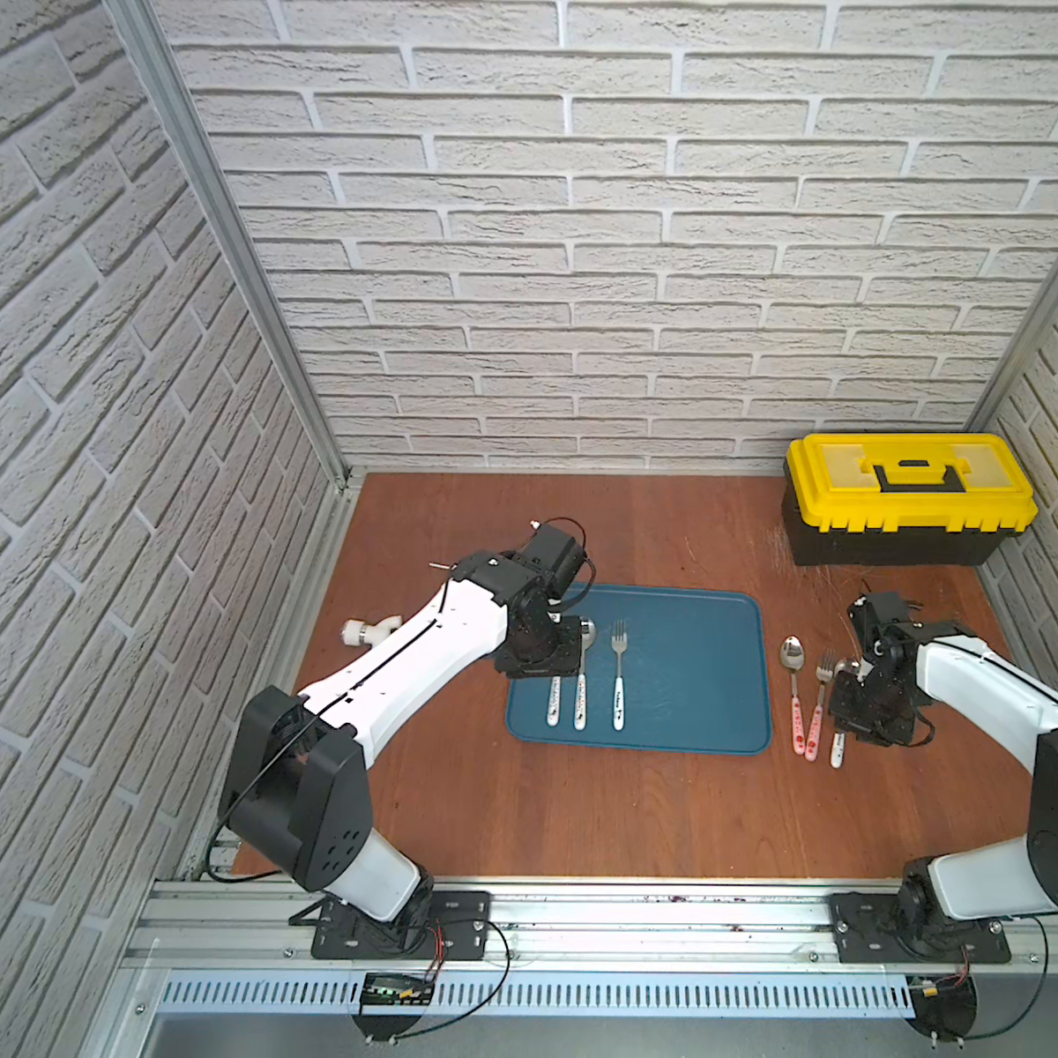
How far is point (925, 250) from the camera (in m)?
0.928
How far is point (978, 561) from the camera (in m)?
1.109
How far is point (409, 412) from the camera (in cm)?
116.5
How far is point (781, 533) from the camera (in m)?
1.144
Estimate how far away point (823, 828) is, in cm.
83.6
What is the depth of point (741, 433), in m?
1.196
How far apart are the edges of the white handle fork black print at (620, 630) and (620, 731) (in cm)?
16.0
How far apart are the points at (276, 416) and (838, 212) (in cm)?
91.5
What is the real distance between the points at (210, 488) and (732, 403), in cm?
82.9
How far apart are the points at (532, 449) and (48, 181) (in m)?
0.747
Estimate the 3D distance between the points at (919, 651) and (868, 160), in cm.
63.8
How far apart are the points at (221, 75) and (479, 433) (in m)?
0.603
